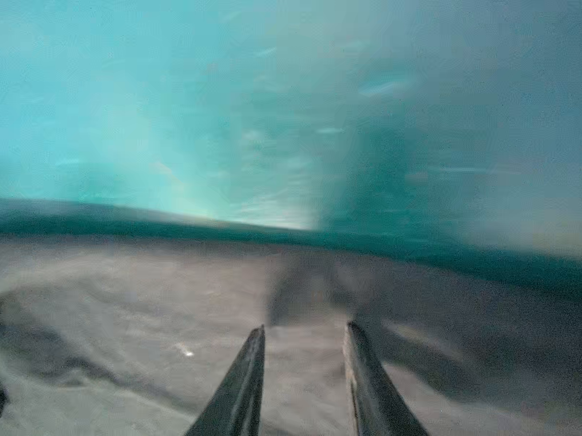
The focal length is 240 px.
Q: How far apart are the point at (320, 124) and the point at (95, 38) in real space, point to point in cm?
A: Roughly 9.4cm
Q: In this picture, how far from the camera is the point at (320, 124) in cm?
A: Roughly 7.6cm
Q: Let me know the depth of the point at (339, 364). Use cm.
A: Roughly 10.5cm
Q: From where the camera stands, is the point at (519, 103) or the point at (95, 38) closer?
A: The point at (519, 103)
